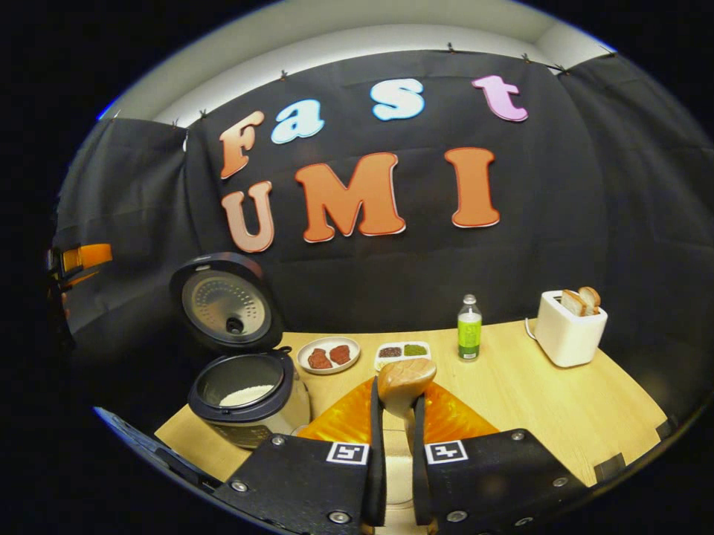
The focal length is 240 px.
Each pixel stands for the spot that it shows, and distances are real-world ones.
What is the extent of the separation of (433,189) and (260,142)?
0.748m

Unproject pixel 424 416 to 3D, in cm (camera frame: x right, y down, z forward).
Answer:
(2.7, 7.7, 8.5)

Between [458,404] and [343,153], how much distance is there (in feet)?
2.807

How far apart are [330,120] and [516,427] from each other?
113.9 centimetres

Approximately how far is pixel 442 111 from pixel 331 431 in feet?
3.076

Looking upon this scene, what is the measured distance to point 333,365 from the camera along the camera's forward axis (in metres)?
0.649

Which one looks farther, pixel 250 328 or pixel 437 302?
pixel 437 302

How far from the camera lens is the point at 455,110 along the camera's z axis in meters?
0.612

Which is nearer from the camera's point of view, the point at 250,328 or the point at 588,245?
the point at 250,328

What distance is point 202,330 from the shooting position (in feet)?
1.405

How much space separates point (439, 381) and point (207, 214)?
1.257 metres

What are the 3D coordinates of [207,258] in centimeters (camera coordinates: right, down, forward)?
(-27.8, -1.9, 37.6)

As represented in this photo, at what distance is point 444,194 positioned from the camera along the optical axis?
0.703m

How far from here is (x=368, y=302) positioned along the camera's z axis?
0.873 m

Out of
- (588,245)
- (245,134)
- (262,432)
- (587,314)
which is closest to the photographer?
(262,432)

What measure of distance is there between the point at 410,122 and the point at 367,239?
50.0 centimetres

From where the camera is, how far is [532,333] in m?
0.566

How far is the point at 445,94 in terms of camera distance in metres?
0.602

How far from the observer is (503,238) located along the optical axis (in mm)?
675

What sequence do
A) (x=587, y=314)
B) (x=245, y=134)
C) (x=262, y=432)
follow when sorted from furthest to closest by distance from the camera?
(x=245, y=134)
(x=587, y=314)
(x=262, y=432)

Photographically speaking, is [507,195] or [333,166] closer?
[507,195]

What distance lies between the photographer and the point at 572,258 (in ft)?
1.969

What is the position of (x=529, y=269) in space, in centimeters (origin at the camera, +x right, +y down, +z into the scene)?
(58.6, 0.4, 66.5)
